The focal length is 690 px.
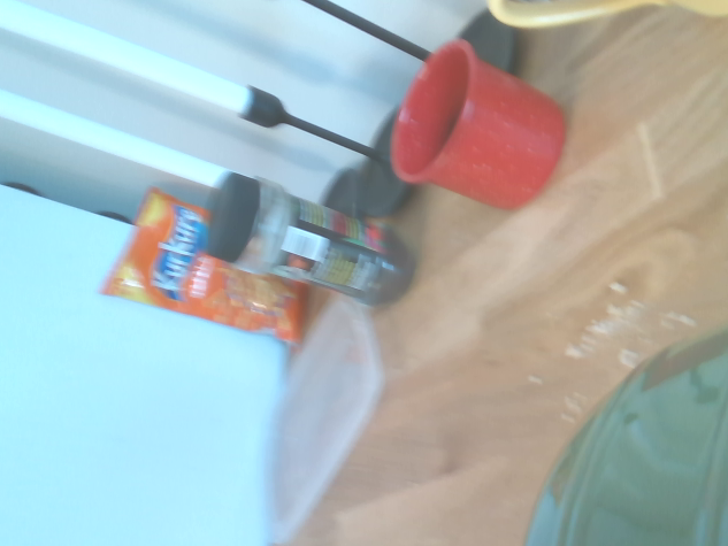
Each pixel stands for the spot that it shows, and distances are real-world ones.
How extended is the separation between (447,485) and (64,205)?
1.775 ft

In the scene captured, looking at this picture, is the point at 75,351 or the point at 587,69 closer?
the point at 587,69

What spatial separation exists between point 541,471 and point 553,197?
6.62 inches

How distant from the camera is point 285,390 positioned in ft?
2.433

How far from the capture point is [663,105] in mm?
382

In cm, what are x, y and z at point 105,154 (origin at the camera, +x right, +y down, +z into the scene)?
(-28.4, -13.0, 77.1)

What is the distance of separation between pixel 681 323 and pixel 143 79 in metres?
0.530

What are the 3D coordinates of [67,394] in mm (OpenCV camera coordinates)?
(-286, 118, 677)

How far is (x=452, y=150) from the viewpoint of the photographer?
1.361ft

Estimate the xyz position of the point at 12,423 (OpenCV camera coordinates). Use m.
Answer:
(-0.321, 0.138, 0.642)

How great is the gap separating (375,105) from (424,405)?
30.7 centimetres

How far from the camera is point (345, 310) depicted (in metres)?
0.648

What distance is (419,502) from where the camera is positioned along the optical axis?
482 millimetres

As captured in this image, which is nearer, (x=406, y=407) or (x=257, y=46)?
(x=406, y=407)

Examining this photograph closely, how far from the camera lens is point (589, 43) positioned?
45.0cm

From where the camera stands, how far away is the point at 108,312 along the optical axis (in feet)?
2.421

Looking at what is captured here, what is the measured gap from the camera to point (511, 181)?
17.39 inches

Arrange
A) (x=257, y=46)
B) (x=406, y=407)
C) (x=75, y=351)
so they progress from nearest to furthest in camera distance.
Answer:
(x=406, y=407) < (x=257, y=46) < (x=75, y=351)

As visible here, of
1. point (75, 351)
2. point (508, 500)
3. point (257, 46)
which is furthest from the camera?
point (75, 351)

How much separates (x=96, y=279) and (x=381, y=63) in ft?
1.244

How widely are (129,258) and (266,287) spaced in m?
0.151

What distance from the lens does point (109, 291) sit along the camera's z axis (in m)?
0.749
